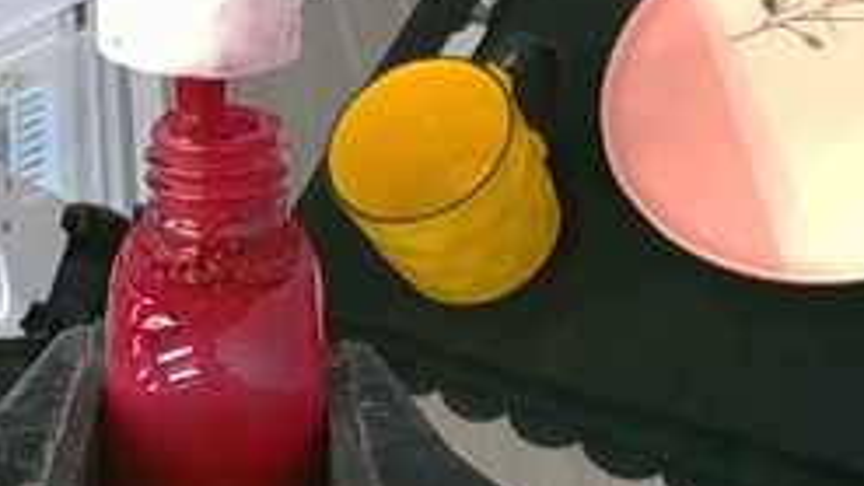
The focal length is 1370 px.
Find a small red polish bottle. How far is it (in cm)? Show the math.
Location: (211, 410)
Edge pixels: (103, 388), (327, 388)
Size in the image = 327 - 103 = 224 px
Physical size ≈ 2.0 cm
Depth = focal length * physical size / size in the image = 1370 * 2.0 / 224 = 12.2 cm
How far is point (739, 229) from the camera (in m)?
0.591
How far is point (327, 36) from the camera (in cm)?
79.2
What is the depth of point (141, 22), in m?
0.107
